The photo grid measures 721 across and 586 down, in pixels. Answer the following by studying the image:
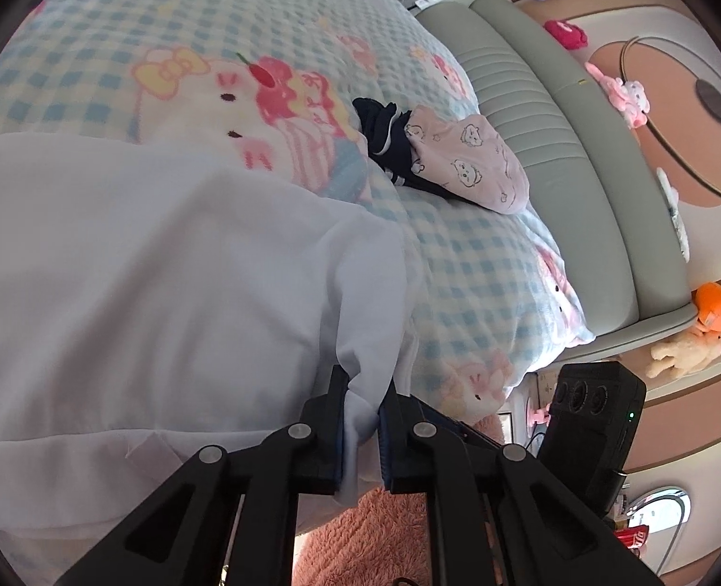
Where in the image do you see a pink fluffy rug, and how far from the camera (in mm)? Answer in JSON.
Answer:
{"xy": [366, 543], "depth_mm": 202}

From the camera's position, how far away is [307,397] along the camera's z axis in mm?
115

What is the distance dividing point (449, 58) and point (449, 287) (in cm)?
73.1

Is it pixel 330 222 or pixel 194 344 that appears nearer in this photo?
pixel 194 344

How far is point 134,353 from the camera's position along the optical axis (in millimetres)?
79

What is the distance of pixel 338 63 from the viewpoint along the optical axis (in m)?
0.30

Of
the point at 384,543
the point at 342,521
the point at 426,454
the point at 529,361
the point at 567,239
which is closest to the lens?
the point at 426,454

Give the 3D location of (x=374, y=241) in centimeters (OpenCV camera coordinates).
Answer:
(0.7, -2.6, 14.6)

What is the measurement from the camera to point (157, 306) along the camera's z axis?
8.8cm

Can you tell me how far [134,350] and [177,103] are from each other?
6.03 inches

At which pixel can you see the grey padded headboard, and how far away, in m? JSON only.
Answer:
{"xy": [555, 150], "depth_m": 0.600}

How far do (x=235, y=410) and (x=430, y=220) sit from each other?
0.874ft

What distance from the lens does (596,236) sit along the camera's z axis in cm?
54.9

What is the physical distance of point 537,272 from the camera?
1.199 feet

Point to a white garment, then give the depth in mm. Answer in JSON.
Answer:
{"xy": [176, 268], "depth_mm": 95}

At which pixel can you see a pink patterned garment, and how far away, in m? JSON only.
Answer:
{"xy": [469, 164], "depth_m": 0.322}

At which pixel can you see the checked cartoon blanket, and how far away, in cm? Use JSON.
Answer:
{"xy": [485, 278], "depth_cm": 30.9}

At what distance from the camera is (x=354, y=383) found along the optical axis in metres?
0.10

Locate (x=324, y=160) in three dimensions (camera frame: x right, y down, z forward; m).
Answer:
(-0.028, -0.101, 0.205)

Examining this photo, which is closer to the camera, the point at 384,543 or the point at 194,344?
the point at 194,344

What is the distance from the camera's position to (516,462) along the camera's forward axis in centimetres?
6.0

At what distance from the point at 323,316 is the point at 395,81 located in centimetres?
49.5
